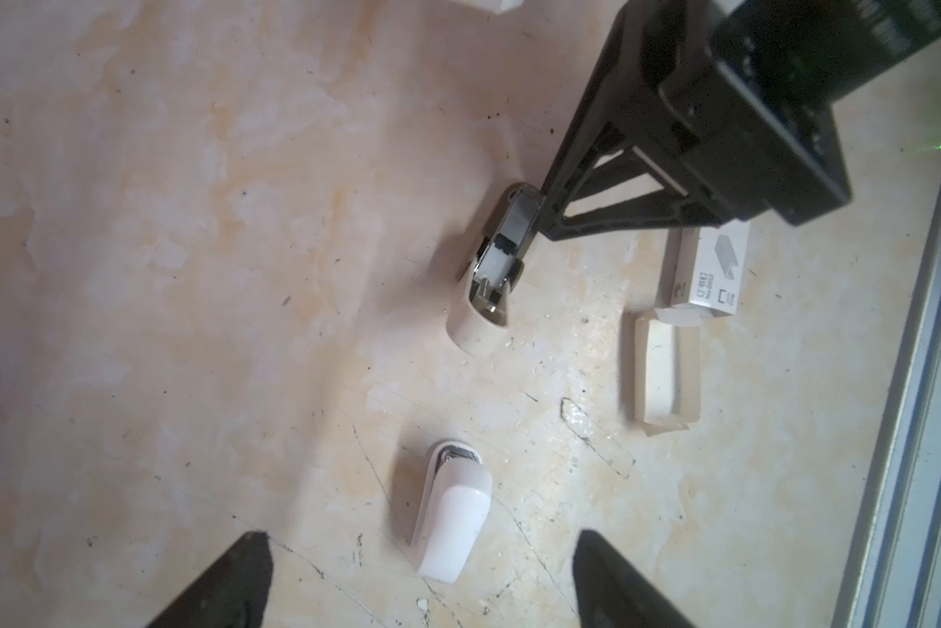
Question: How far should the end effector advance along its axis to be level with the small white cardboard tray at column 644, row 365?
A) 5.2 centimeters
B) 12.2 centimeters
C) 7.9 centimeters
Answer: B) 12.2 centimeters

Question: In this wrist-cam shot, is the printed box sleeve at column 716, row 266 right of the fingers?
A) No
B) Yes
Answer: B) Yes

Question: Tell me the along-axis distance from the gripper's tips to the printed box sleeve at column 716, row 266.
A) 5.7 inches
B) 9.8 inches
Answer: A) 5.7 inches

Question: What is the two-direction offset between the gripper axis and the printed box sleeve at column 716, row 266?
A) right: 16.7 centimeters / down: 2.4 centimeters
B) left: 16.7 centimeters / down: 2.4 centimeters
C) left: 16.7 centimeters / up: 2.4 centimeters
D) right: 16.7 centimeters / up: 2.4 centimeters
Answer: D) right: 16.7 centimeters / up: 2.4 centimeters

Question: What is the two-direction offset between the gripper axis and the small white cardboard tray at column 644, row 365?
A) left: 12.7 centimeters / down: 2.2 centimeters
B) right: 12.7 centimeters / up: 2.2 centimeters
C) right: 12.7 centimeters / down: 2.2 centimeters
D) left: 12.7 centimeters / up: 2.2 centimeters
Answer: C) right: 12.7 centimeters / down: 2.2 centimeters

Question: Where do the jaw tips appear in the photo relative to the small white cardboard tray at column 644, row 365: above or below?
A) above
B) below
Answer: B) below

